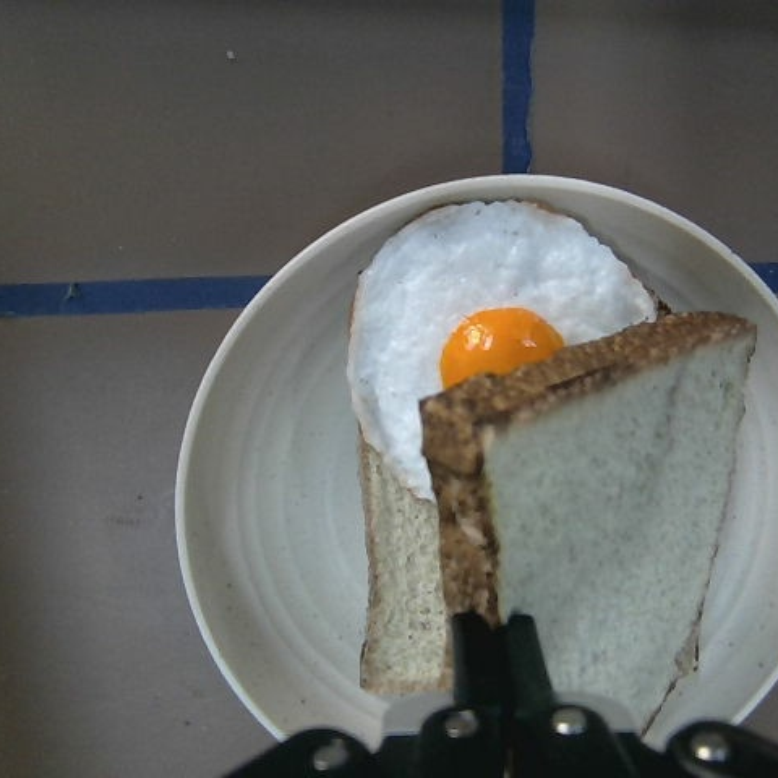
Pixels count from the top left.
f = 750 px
I'm aiming for the bread: left or right from here?
Answer:
Right, judging by the image.
Checking alignment with the paler slice: does the arm go left or right?
Answer:
Going by the photo, left.
Please report the distance between the fingertips and the fried egg.
Answer:
Something like 9.2 cm.
how far till the fingertips are even with the paler slice
Answer:
Approx. 7.2 cm.
